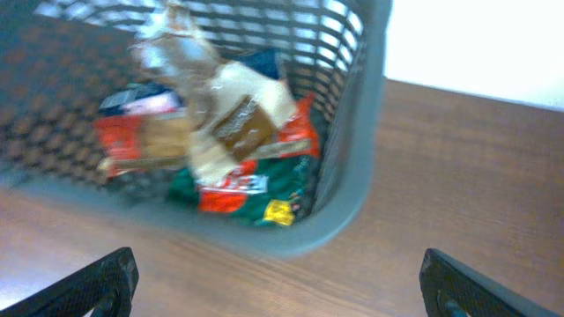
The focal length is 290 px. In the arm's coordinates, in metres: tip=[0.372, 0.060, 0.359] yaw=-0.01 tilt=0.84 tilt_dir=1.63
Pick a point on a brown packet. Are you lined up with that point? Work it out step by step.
Brown packet: at (238, 123)
Spot straight below the gripper: (298, 278)
Offset right in the image ≈ -0.080 m
Offset up in the image ≈ 0.204 m
Image right, in the arm's axes = (cos(yaw), sin(yaw)) = (cos(-0.01), sin(-0.01)) = (1.000, -0.010)
Image up, in the arm's axes = (-sin(yaw), cos(yaw)) = (0.010, 1.000)
Move = offset right · image right + offset up · image up = -0.080 · (1.000, -0.010) + 0.204 · (0.010, 1.000) = (-0.078, 0.205) m
Goal = tip + move = (0.372, 0.060) + (-0.078, 0.205) = (0.294, 0.265) m
Length of the move = √((-0.078)² + 0.205²) = 0.219 m
Lined up (within 0.02 m)? 0.219 ≥ 0.02, so no
